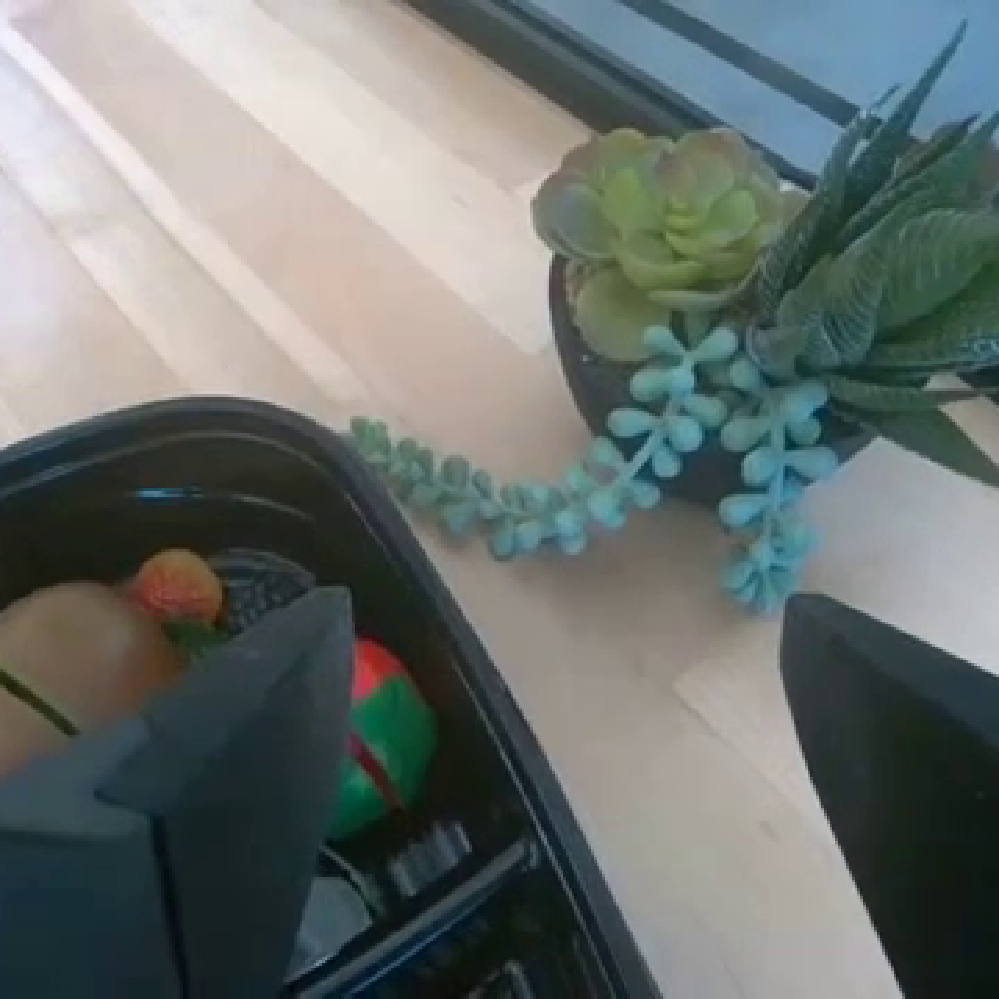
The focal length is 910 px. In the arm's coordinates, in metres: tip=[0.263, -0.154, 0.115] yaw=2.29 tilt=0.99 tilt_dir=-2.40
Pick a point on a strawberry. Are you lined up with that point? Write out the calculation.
Strawberry: at (176, 586)
Going straight down, the gripper lands at: (561, 833)
Offset right in the picture ≈ -0.093 m
Offset up in the picture ≈ 0.067 m
Picture right, in the arm's axes = (cos(yaw), sin(yaw)) = (cos(2.29), sin(2.29)) = (-0.659, 0.752)
Picture up, in the arm's axes = (-sin(yaw), cos(yaw)) = (-0.752, -0.659)
Move = offset right * picture right + offset up * picture up = -0.093 * (-0.659, 0.752) + 0.067 * (-0.752, -0.659) = (0.011, -0.114) m
Target = tip + move = (0.263, -0.154) + (0.011, -0.114) = (0.274, -0.268) m
Distance to move = sqrt(0.011^2 + (-0.114)^2) = 0.115 m
Lined up (within 0.02 m)? 0.115 >= 0.02, so no
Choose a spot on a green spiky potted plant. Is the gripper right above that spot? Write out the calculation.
Green spiky potted plant: at (775, 309)
Going straight down, the gripper lands at: (561, 833)
Offset right in the picture ≈ 0.052 m
Offset up in the picture ≈ 0.103 m
Picture right, in the arm's axes = (cos(yaw), sin(yaw)) = (cos(2.29), sin(2.29)) = (-0.659, 0.752)
Picture up, in the arm's axes = (-sin(yaw), cos(yaw)) = (-0.752, -0.659)
Move = offset right * picture right + offset up * picture up = 0.052 * (-0.659, 0.752) + 0.103 * (-0.752, -0.659) = (-0.112, -0.029) m
Target = tip + move = (0.263, -0.154) + (-0.112, -0.029) = (0.151, -0.183) m
Distance to move = sqrt((-0.112)^2 + (-0.029)^2) = 0.116 m
Lined up (within 0.02 m)? 0.116 >= 0.02, so no
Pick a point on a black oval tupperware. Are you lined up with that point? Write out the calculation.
Black oval tupperware: at (195, 473)
Going straight down, the gripper lands at: (561, 833)
Offset right in the picture ≈ -0.091 m
Offset up in the picture ≈ 0.094 m
Picture right, in the arm's axes = (cos(yaw), sin(yaw)) = (cos(2.29), sin(2.29)) = (-0.659, 0.752)
Picture up, in the arm's axes = (-sin(yaw), cos(yaw)) = (-0.752, -0.659)
Move = offset right * picture right + offset up * picture up = -0.091 * (-0.659, 0.752) + 0.094 * (-0.752, -0.659) = (-0.011, -0.130) m
Target = tip + move = (0.263, -0.154) + (-0.011, -0.130) = (0.252, -0.284) m
Distance to move = sqrt((-0.011)^2 + (-0.130)^2) = 0.130 m
Lined up (within 0.02 m)? 0.130 >= 0.02, so no
